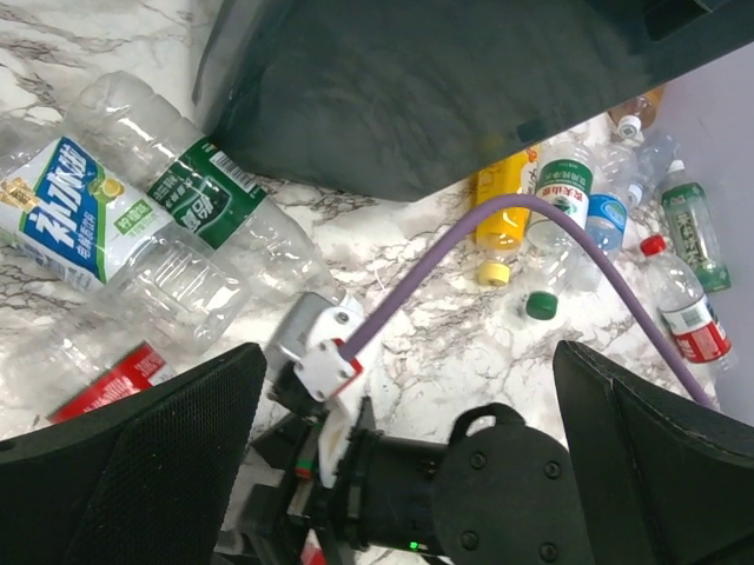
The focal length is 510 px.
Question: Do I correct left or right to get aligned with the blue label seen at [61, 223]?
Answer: left

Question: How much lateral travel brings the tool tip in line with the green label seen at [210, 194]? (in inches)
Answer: left: 5.4

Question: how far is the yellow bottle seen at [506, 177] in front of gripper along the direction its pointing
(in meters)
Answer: 0.342

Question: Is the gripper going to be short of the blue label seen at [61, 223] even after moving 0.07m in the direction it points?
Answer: Yes.

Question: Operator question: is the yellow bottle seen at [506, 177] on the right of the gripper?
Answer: Yes.

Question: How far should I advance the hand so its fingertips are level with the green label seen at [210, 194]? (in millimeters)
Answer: 180

